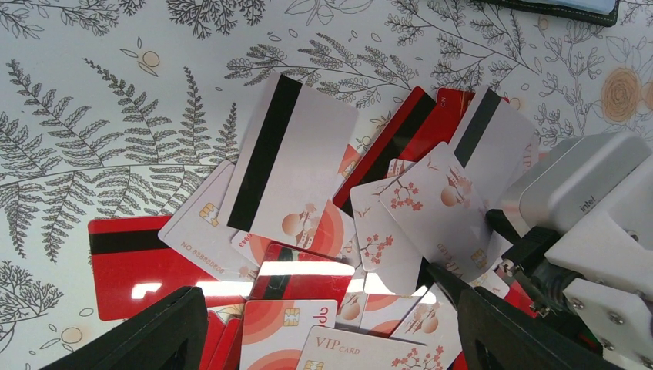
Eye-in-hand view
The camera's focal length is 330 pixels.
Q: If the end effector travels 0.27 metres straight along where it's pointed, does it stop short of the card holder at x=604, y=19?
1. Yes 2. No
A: 2.
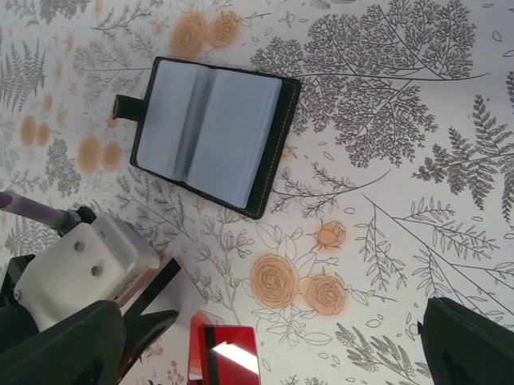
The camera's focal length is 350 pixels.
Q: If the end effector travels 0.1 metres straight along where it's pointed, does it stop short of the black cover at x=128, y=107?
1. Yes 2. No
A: 1.
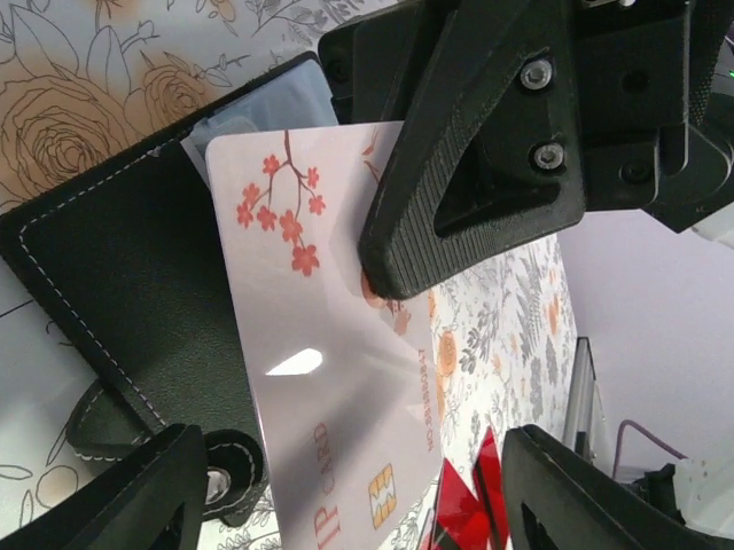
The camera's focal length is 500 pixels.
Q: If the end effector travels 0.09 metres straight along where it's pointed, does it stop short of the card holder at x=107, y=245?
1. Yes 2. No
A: 2.
